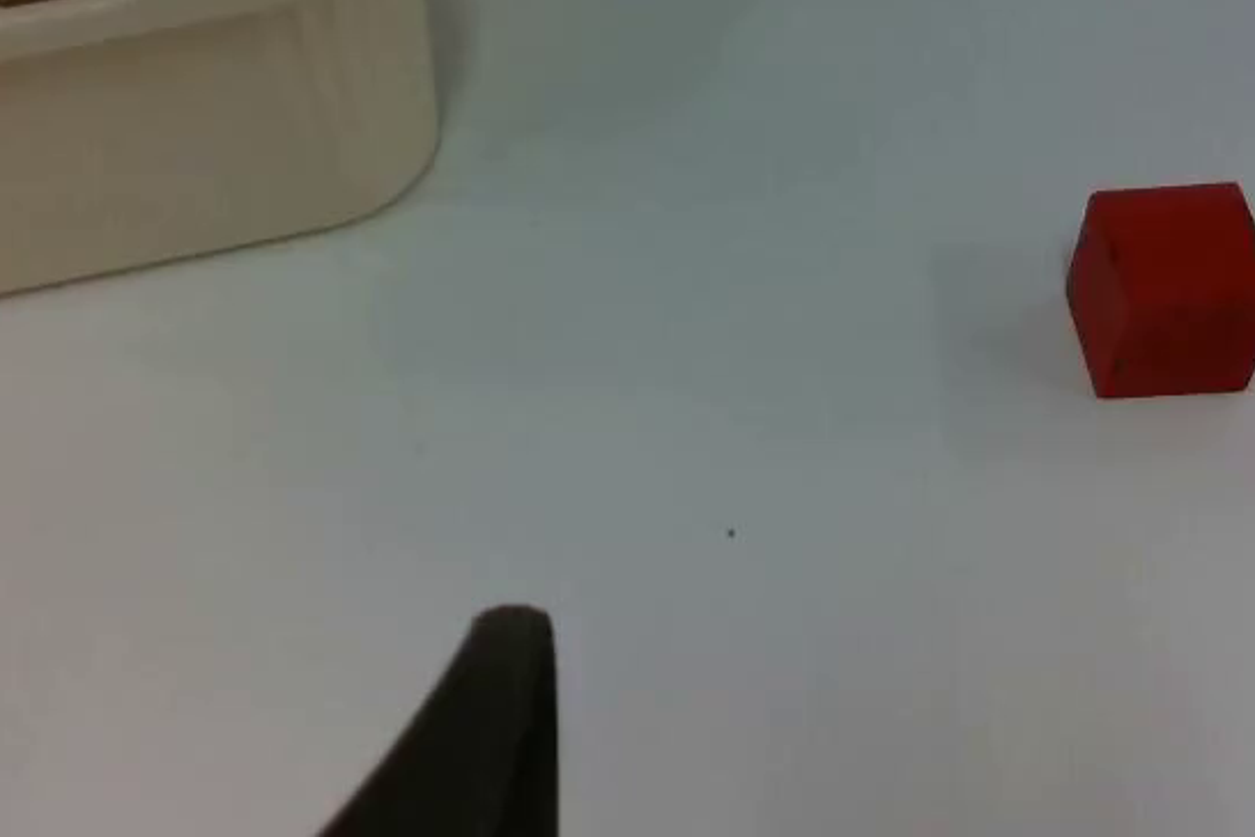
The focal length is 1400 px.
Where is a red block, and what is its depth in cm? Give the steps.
Position in the image: (1175, 290)
Endpoints: (1167, 186), (1181, 395)
Apparent size = sqrt((1181 - 1167)^2 + (395 - 186)^2) = 209 px
Real size ≈ 7.1 cm
Depth = focal length * real size / apparent size = 1400 * 7.1 / 209 = 47.6 cm
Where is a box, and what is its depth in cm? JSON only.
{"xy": [159, 139], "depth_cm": 49.5}
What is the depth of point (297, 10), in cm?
46.7
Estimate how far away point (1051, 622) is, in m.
0.43
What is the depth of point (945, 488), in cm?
46.1
